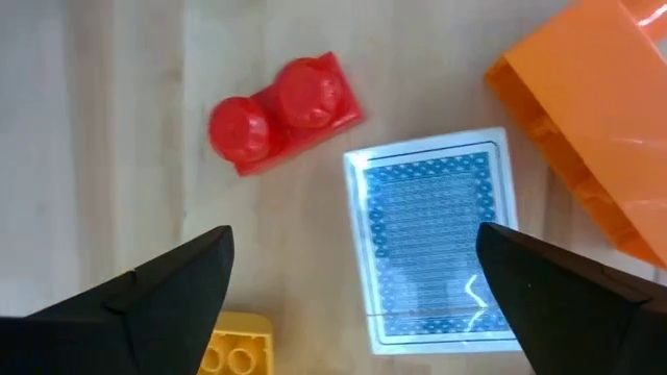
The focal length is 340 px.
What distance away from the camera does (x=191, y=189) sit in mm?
183

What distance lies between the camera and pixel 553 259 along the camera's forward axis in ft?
0.255

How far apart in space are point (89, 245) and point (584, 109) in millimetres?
252

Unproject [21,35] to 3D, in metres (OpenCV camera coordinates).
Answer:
(-0.183, -0.089, 0.198)

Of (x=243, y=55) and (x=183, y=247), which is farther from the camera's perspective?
(x=243, y=55)

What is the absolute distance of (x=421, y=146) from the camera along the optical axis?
0.138 m

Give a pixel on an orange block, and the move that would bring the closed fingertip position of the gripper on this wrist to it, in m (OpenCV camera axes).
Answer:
(594, 124), offset (0.078, -0.039, 0.004)

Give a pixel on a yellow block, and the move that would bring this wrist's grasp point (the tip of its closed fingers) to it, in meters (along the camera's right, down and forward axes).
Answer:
[235,353], offset (-0.057, 0.061, 0.051)

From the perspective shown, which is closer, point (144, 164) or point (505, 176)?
point (505, 176)

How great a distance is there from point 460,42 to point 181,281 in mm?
144

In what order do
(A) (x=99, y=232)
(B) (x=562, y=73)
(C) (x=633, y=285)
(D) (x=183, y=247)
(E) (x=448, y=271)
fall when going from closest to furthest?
(C) (x=633, y=285)
(D) (x=183, y=247)
(B) (x=562, y=73)
(E) (x=448, y=271)
(A) (x=99, y=232)

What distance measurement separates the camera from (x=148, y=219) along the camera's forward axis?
0.622ft

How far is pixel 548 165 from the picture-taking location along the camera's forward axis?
0.146m

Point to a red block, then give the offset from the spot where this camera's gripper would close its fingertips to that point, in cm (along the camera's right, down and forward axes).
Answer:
[283, 109], offset (-2.9, -4.8, 2.1)

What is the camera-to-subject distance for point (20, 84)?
20.1 centimetres

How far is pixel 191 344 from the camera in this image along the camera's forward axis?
0.080 meters

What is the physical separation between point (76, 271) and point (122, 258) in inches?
1.37

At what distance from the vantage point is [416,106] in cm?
15.6

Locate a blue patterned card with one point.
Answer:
(438, 245)

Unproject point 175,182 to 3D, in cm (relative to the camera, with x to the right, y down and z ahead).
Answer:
(-8.5, -0.2, 18.4)

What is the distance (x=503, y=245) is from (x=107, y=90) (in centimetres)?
21.0
